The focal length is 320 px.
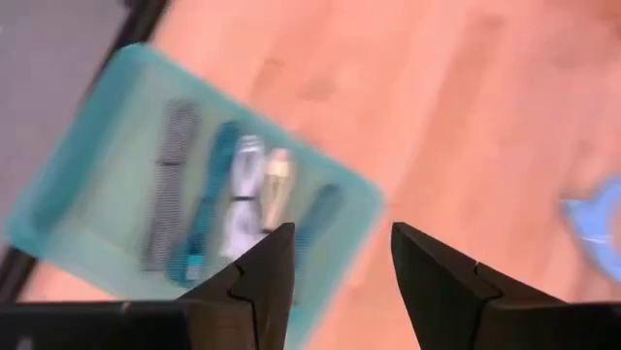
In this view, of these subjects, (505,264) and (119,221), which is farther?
(505,264)

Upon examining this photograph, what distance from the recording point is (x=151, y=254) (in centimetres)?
30.7

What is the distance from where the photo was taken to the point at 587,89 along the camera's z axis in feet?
1.23

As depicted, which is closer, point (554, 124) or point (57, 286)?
point (57, 286)

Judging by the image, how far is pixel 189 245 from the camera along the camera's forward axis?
31.3 cm

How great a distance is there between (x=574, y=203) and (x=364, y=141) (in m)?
0.26

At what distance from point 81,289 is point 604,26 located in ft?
2.15

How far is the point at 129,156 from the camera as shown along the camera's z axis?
31.5 centimetres

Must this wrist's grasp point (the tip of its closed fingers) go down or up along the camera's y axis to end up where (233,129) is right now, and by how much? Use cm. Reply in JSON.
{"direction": "up", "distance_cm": 6.9}

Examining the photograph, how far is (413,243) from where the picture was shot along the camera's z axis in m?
0.09

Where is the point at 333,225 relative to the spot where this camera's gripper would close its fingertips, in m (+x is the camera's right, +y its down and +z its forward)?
(0.011, 0.031, 0.225)

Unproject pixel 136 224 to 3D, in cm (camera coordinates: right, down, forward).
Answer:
(-17.7, 4.6, 31.3)

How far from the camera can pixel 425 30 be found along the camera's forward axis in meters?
0.36

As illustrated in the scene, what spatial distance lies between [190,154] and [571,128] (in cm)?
43.8

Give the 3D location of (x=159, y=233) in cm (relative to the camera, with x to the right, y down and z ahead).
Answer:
(-15.3, 5.5, 31.1)

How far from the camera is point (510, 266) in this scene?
1.157 ft

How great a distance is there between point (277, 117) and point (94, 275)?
0.24m

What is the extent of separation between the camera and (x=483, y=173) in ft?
1.17

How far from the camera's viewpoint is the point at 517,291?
6.1cm

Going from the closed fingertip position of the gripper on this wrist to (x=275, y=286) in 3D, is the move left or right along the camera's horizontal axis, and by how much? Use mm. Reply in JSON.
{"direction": "left", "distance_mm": 19}

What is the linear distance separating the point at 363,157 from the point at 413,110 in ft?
0.26

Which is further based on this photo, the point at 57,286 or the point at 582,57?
the point at 582,57

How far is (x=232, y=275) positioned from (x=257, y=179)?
0.852 feet

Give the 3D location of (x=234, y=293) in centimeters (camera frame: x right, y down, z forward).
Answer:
(-1.5, 2.2, 6.1)

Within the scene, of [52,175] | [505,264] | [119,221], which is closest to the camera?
[52,175]

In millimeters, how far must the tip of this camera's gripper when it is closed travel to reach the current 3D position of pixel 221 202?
237

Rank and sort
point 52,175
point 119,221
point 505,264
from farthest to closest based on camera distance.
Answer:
point 505,264, point 119,221, point 52,175
